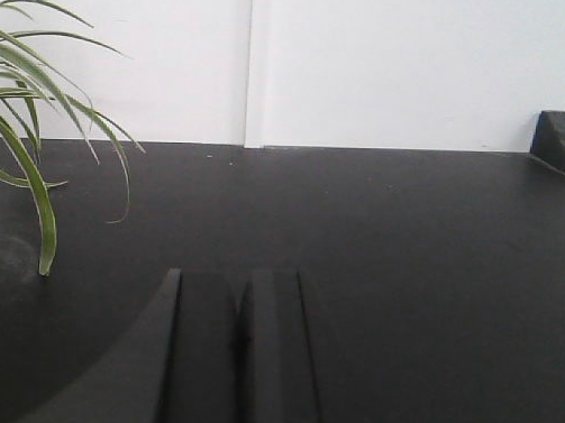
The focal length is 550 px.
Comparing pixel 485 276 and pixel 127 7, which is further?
pixel 127 7

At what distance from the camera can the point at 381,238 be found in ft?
1.867

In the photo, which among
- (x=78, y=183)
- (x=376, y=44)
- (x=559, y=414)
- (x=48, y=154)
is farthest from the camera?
(x=376, y=44)

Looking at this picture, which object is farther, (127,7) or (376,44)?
(376,44)

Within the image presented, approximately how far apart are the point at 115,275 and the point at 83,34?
16.23 inches

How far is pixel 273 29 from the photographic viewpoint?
0.762 meters

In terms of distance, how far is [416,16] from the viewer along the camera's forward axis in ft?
2.574

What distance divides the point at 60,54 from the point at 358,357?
1.904 feet

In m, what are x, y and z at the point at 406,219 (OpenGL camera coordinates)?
(0.133, -0.008, -0.615)

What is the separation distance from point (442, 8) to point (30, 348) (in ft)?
2.248

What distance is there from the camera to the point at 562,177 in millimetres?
762

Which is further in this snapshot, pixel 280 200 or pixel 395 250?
pixel 280 200

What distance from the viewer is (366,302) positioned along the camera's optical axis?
459 mm

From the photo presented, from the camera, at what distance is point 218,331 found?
0.324 feet

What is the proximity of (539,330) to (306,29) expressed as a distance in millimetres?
500

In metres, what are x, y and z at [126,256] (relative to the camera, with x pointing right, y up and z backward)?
(-0.140, -0.040, -0.494)

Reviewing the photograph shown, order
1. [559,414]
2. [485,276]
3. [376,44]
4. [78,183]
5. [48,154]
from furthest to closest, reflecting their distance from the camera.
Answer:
[376,44] > [48,154] > [78,183] > [485,276] > [559,414]

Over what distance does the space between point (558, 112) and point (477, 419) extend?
64.0 centimetres

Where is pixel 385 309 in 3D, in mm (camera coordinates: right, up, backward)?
(81, -76, -453)

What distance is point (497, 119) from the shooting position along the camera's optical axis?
871 mm

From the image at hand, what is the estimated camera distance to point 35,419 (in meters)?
0.069

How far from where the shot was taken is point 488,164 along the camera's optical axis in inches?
31.44

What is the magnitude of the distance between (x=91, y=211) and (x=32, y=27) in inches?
12.35
